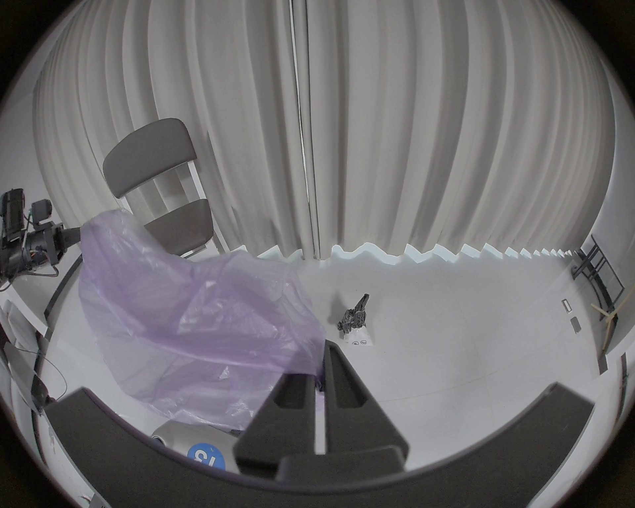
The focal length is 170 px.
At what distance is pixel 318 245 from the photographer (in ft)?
2.79

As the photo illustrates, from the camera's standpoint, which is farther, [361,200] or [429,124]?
[361,200]

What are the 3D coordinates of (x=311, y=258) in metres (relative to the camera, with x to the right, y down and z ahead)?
(-0.028, 0.019, 0.928)

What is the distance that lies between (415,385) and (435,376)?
0.287ft

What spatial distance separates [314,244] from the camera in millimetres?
865

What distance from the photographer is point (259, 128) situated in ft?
1.69

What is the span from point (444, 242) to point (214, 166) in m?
1.31

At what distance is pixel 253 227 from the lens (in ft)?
2.84

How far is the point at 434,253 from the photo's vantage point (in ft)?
3.00

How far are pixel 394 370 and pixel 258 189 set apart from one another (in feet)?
3.12

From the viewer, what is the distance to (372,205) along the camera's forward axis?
0.78 metres

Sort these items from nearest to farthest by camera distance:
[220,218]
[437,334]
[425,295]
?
[437,334] < [425,295] < [220,218]

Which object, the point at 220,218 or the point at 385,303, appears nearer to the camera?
the point at 385,303

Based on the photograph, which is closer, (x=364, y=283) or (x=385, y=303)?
(x=385, y=303)

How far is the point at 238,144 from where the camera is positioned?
58.4 centimetres

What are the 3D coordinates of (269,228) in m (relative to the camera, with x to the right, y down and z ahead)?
(-0.261, -0.148, 0.931)

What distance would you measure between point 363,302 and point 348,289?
0.805 ft

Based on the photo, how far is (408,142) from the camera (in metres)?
0.53

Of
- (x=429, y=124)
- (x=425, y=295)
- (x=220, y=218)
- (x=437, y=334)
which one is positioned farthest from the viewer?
(x=220, y=218)

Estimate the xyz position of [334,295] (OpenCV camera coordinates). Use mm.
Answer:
(81, 189, 771)

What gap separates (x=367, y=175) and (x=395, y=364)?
743 mm

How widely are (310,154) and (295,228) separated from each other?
0.41 m

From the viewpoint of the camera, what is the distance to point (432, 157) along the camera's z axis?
532 millimetres
